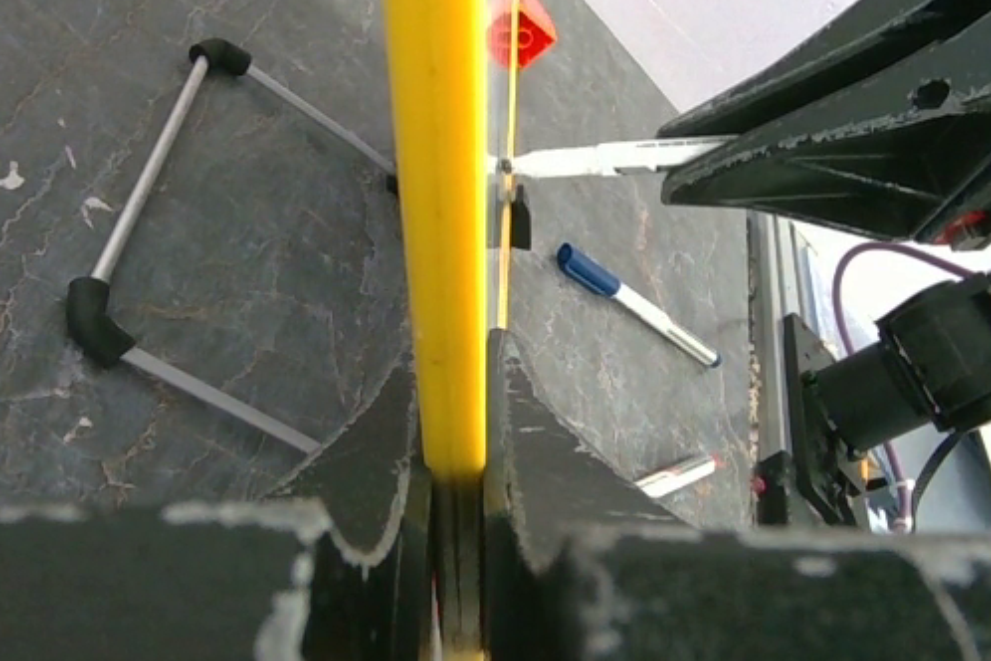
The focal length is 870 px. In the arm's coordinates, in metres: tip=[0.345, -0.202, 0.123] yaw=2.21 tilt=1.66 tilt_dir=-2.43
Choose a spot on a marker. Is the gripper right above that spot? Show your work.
Marker: pixel (580, 267)
Spot straight below the gripper: (152, 581)
Offset right in the picture ≈ 0.183 m
Offset up in the picture ≈ 0.226 m
Picture right, in the arm's axes = (cos(yaw), sin(yaw)) = (cos(2.21), sin(2.21)) = (-0.597, 0.803)
Picture up, in the arm's axes = (-sin(yaw), cos(yaw)) = (-0.803, -0.597)
Move = offset right * picture right + offset up * picture up = 0.183 * (-0.597, 0.803) + 0.226 * (-0.803, -0.597) = (-0.291, 0.012) m
Goal = tip + move = (0.345, -0.202) + (-0.291, 0.012) = (0.054, -0.190) m
Length of the move = sqrt((-0.291)^2 + 0.012^2) = 0.291 m
Lined up (within 0.02 m)? 0.291 >= 0.02, so no
